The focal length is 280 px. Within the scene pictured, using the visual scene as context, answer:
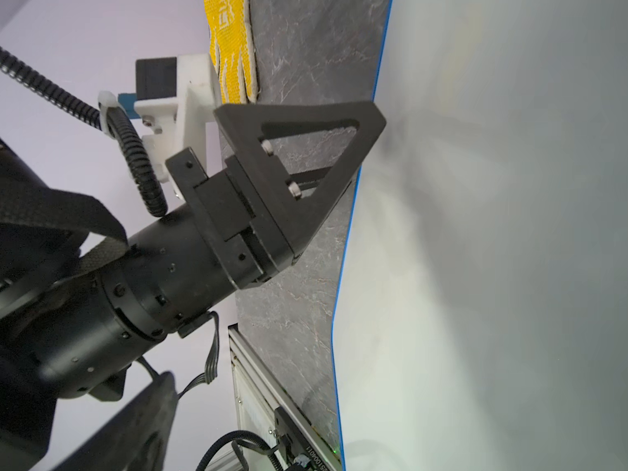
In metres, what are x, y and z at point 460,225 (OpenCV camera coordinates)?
(0.079, -0.005, 0.155)

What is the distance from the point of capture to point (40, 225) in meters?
0.09

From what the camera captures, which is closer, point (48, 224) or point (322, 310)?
point (48, 224)

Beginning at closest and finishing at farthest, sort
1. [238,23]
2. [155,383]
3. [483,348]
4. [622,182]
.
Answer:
[155,383] → [622,182] → [483,348] → [238,23]

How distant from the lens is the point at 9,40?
328mm

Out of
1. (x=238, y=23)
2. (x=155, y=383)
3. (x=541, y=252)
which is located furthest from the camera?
(x=238, y=23)

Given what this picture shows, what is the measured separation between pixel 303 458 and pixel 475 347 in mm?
295

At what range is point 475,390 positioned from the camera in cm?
16.5

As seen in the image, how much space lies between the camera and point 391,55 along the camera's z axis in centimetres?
17.0

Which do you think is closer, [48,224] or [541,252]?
[48,224]

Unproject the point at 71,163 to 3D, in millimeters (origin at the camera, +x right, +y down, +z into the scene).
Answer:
(-352, -97, 380)

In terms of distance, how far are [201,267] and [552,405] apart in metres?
0.17

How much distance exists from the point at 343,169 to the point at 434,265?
87 millimetres

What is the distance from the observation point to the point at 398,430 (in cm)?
22.1

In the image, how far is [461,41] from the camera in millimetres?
139

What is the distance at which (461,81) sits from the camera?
141 mm

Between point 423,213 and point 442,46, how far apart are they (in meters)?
0.08

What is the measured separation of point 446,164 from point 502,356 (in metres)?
0.10

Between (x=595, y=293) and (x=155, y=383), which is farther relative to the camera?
(x=595, y=293)

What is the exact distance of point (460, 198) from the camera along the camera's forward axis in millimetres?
153

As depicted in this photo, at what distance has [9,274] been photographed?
9.2 centimetres

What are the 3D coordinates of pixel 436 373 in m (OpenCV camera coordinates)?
(0.078, 0.082, 0.184)

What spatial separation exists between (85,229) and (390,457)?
0.868 ft
